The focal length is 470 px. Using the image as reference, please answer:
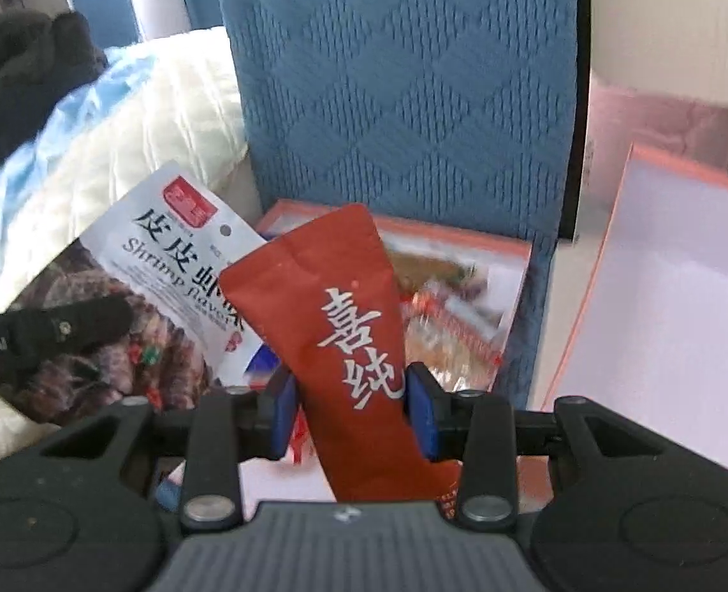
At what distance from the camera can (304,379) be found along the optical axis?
4.97 inches

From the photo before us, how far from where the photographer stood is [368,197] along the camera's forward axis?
1.751 ft

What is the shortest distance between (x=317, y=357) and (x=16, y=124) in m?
0.761

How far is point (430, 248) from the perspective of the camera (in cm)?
51.2

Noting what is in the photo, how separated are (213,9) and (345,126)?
219.6 cm

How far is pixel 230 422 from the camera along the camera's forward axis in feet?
0.275

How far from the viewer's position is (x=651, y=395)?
334 millimetres

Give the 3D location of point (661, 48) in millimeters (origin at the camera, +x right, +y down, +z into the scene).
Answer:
(279, -222, 329)

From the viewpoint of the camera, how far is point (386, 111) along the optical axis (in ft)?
1.481

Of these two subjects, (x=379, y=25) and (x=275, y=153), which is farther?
(x=275, y=153)

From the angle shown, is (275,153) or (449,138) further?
(275,153)

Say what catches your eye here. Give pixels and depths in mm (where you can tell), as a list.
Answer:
- shrimp packet [152, 298]
- red pouch [343, 337]: 128 mm

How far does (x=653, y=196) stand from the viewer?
403mm

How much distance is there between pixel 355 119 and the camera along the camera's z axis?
0.470 meters

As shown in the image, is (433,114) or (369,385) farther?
(433,114)

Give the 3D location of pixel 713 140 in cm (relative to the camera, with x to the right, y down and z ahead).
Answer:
(79.4, -33.3, 80.9)

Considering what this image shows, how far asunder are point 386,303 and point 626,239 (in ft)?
1.376

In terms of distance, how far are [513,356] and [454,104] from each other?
9.48 inches
